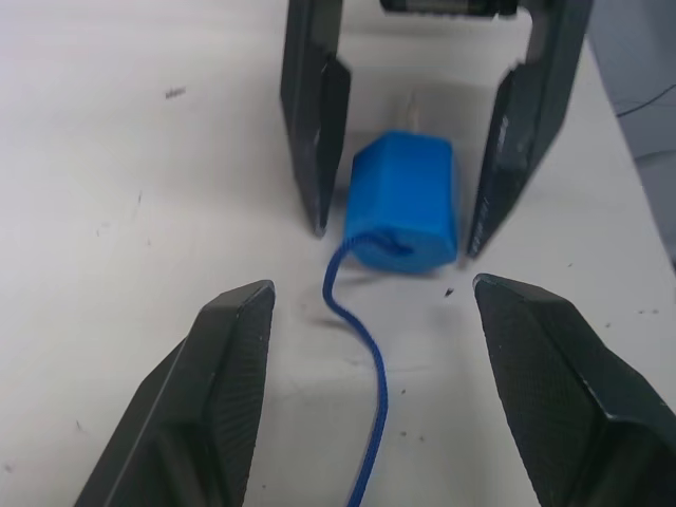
For the spot at (x=246, y=302) versus the spot at (x=342, y=78), closer to the camera is the spot at (x=246, y=302).
The camera is separated from the spot at (x=594, y=377) by 0.060 m.
In camera coordinates, the spot at (x=303, y=399) has a depth of 0.103 m.
